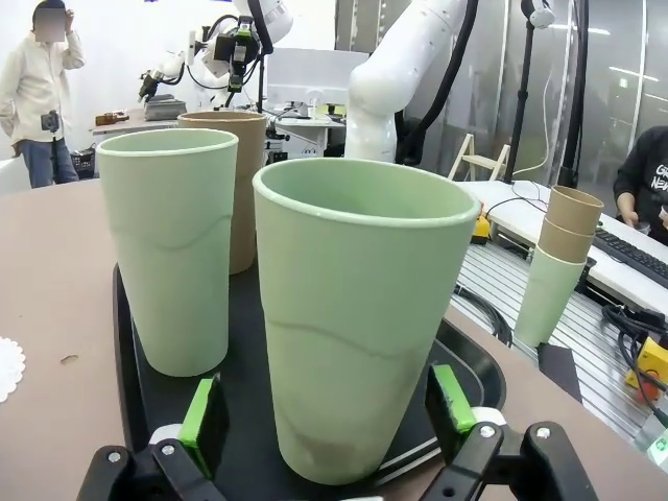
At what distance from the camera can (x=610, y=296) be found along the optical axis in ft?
2.14

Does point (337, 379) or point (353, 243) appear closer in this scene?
point (353, 243)

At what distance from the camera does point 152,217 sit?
183 millimetres

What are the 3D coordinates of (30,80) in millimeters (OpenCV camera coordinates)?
(-1462, -844, 1273)

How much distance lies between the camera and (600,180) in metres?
2.05

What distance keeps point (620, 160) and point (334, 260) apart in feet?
8.68

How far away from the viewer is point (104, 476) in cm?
7.4

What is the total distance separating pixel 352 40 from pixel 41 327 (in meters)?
4.57

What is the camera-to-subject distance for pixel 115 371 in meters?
0.24

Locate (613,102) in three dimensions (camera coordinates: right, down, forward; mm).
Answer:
(1833, -985, 1826)

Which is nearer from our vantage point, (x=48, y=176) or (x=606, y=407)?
(x=606, y=407)

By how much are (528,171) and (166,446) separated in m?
2.99

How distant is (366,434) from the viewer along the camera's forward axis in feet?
0.53

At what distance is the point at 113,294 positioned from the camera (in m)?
0.33

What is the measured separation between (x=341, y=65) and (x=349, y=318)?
88.68 inches

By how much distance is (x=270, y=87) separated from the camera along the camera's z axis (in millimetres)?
2133

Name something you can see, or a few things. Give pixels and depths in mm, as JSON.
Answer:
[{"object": "mint cup", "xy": [360, 334], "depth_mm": 125}]

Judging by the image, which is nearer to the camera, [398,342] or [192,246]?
[398,342]
